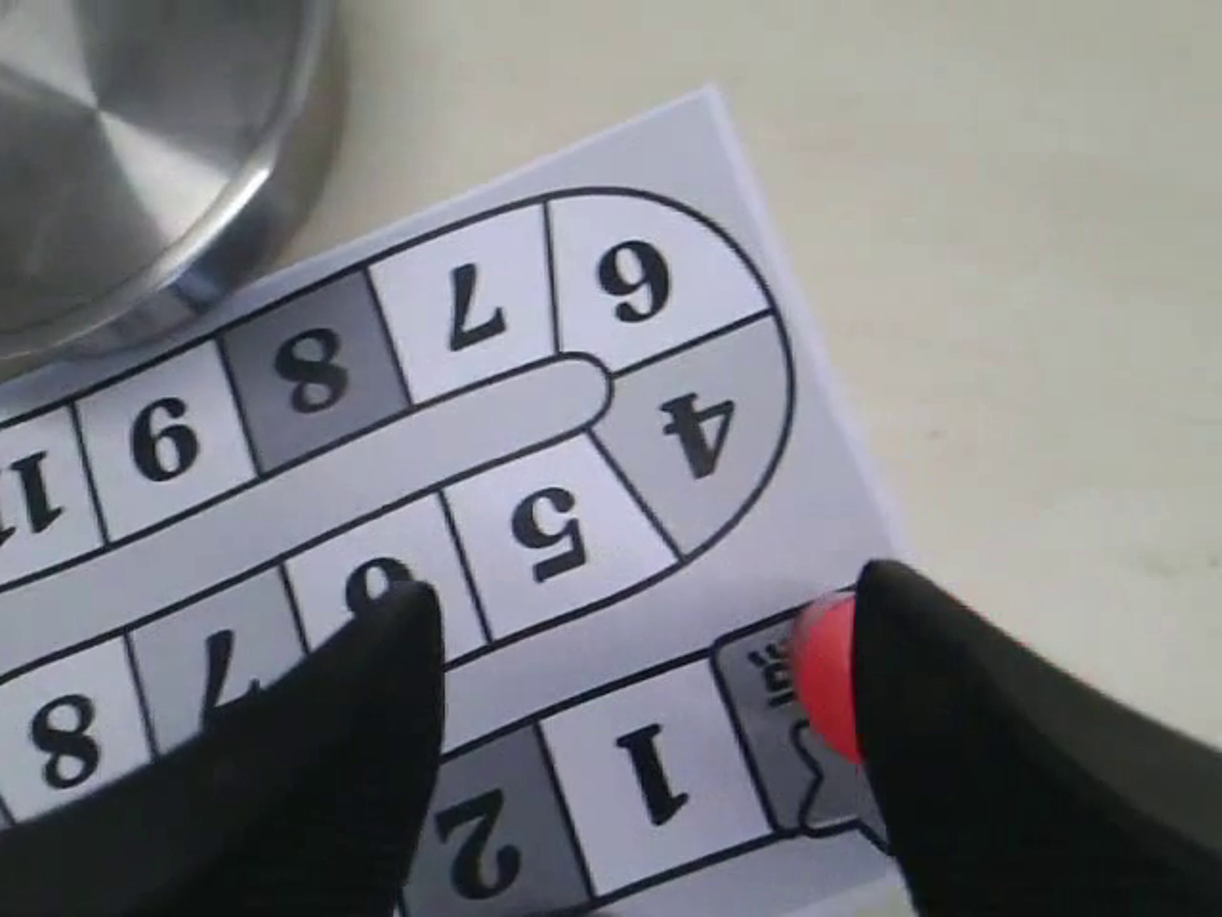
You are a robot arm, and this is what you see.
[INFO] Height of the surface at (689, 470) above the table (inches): 0.0
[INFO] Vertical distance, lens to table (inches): 9.8
